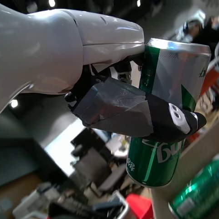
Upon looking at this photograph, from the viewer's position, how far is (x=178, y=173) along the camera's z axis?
0.335 meters

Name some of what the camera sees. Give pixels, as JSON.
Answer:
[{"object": "green can", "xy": [155, 159]}]

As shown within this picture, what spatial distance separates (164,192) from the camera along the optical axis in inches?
13.08

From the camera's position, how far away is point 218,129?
32.8cm

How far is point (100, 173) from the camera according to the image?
291.6 centimetres

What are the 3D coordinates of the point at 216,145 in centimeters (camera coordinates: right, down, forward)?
(20.2, 6.8, 32.7)

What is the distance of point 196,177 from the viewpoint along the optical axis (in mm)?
306

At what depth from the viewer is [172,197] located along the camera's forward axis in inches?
13.04

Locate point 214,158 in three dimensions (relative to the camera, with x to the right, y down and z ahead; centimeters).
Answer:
(18.7, 8.9, 30.8)

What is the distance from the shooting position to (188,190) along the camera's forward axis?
298 millimetres

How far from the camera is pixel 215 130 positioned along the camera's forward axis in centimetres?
32.8
